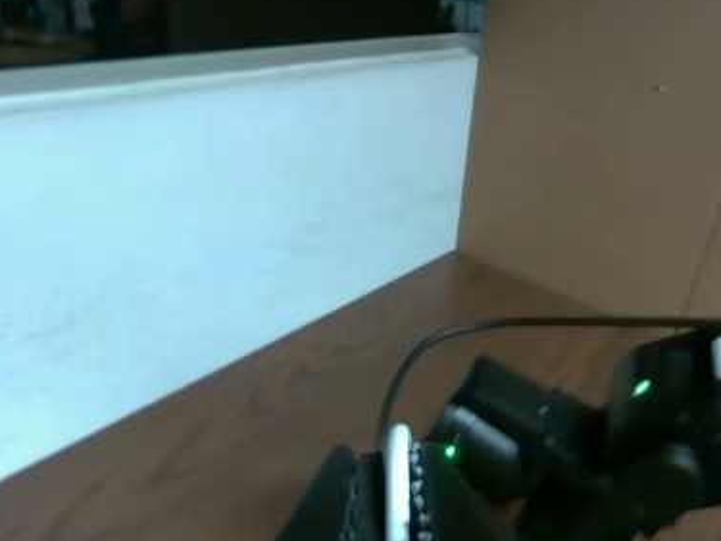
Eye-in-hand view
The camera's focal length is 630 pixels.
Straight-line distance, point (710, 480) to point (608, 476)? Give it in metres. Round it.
Looks like 0.05 metres.
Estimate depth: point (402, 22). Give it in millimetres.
Somewhere near 991 millimetres.
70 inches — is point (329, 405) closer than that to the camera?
Yep.
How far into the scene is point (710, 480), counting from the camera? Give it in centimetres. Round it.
Its depth is about 28 centimetres.
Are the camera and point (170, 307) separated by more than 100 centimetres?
Nope.
